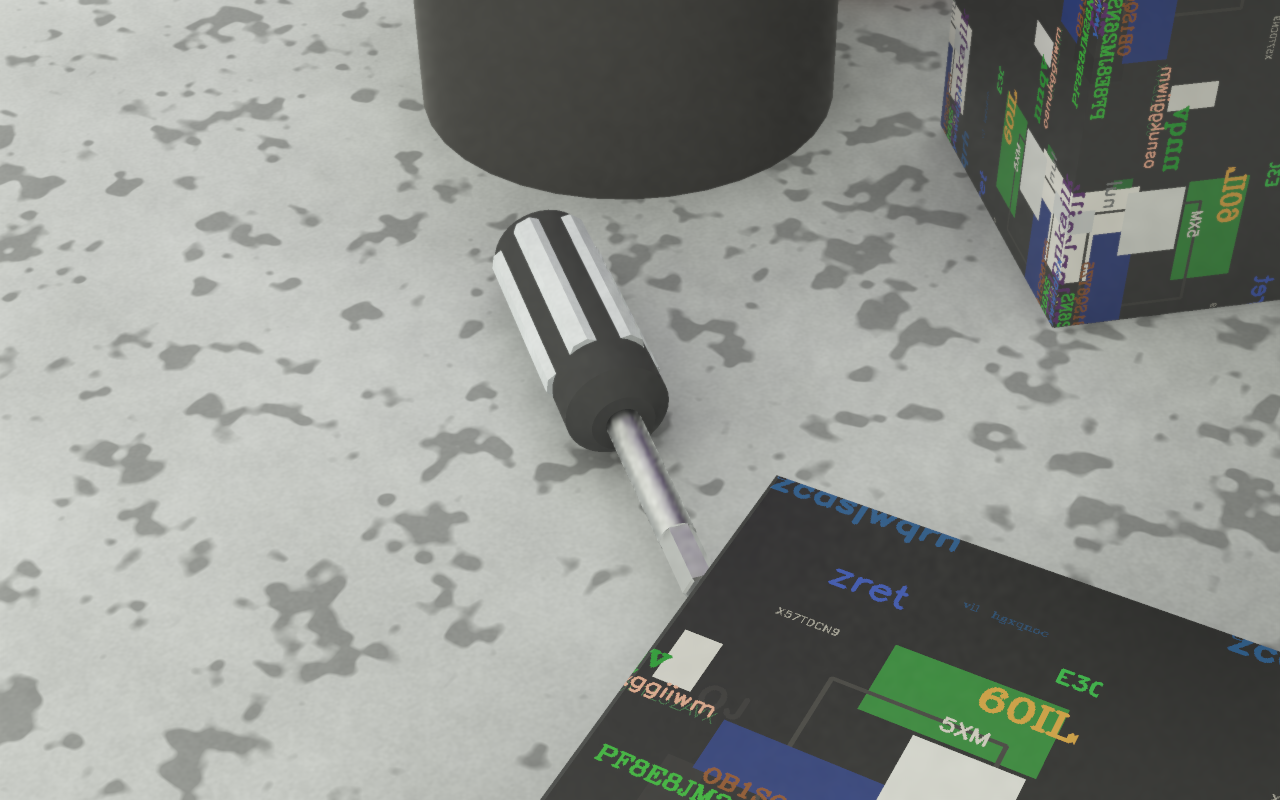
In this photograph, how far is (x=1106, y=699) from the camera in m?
0.208

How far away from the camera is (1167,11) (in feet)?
0.880

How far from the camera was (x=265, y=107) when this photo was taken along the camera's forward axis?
35.6 centimetres

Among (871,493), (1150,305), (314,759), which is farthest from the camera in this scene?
(1150,305)

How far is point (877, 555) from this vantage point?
8.87 inches

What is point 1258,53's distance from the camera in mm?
276

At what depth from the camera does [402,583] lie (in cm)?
26.3

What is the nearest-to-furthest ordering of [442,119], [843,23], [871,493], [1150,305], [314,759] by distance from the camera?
[314,759] → [871,493] → [1150,305] → [442,119] → [843,23]

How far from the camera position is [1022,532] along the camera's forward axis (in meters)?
0.269

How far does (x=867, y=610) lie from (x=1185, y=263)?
4.26 inches

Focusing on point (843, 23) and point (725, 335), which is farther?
point (843, 23)

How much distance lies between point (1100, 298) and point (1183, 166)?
0.025m

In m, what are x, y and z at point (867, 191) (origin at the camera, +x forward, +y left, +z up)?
(0.333, -0.039, 0.036)

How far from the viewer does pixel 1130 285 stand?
299mm

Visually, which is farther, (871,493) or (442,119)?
(442,119)

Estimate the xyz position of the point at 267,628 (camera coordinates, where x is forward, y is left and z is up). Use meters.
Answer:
(0.257, 0.049, -0.030)

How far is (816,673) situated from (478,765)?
0.164 feet

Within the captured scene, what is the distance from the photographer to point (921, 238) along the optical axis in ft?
1.056

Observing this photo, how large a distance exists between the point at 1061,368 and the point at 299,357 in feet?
0.383

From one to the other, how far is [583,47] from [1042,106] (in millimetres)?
74

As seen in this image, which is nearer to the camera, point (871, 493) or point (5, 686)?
point (5, 686)

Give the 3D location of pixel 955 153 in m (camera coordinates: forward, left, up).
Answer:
(0.341, -0.055, 0.043)

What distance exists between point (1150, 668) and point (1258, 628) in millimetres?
50
